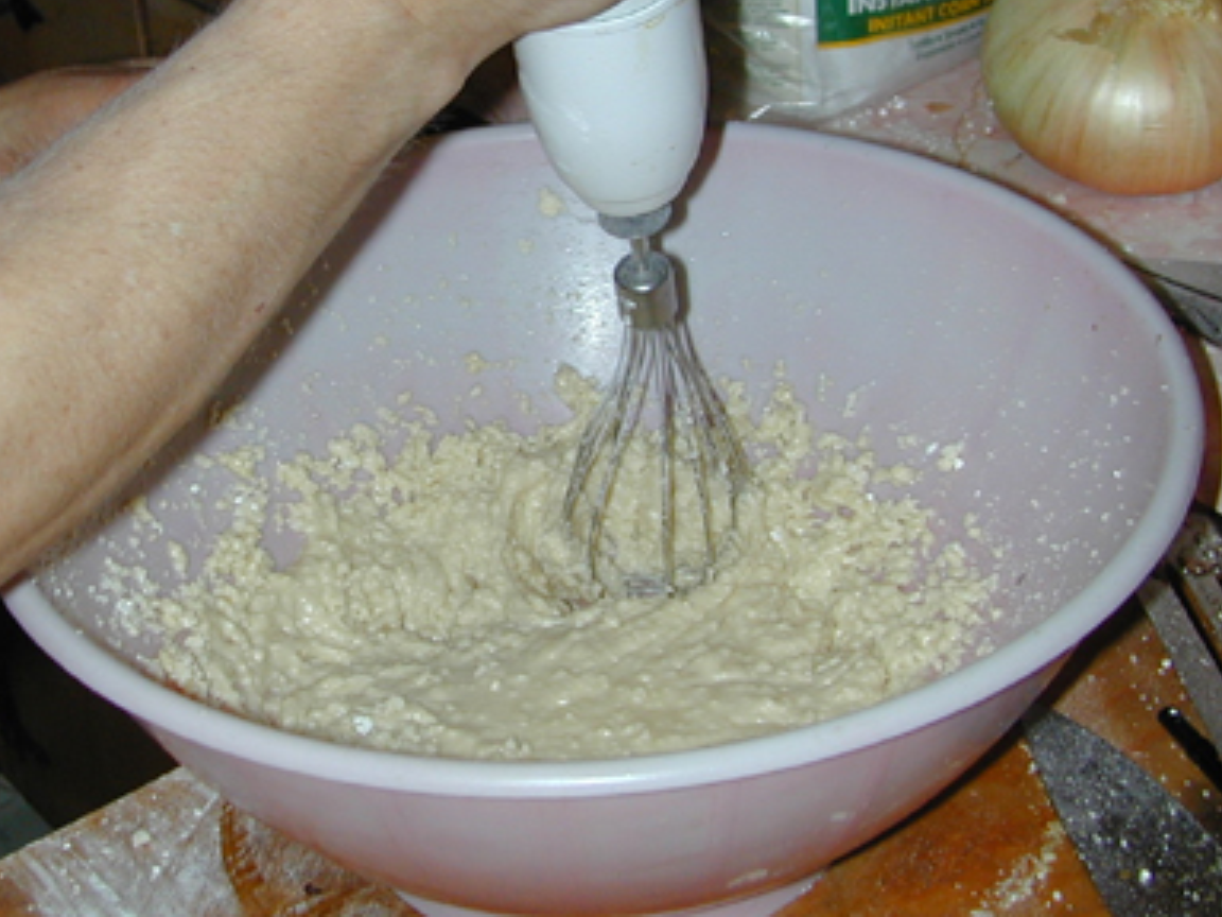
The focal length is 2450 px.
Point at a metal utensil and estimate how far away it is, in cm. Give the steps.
Pixel: (653, 450)
Edge pixels: (647, 237), (653, 593)
Size in pixels = √((653 - 647)² + (593 - 237)²) = 356 px
Real size ≈ 11.8 cm
Depth = focal length · real size / size in pixels = 2450 · 11.8 / 356 = 81.2 cm
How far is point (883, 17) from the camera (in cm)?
91.0
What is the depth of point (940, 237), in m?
0.79
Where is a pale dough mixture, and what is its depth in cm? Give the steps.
Pixel: (517, 622)
Edge pixels: (135, 603), (988, 597)
Size in pixels = √((988 - 135)² + (603 - 597)²) = 853 px
Real size ≈ 26.4 cm
Depth = focal length · real size / size in pixels = 2450 · 26.4 / 853 = 75.8 cm
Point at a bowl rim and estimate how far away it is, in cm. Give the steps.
Pixel: (730, 753)
Edge pixels: (157, 733), (1198, 456)
Size in pixels = √((1198 - 157)² + (733 - 456)²) = 1077 px
Real size ≈ 27.3 cm
Depth = focal length · real size / size in pixels = 2450 · 27.3 / 1077 = 62.1 cm
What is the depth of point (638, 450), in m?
0.82
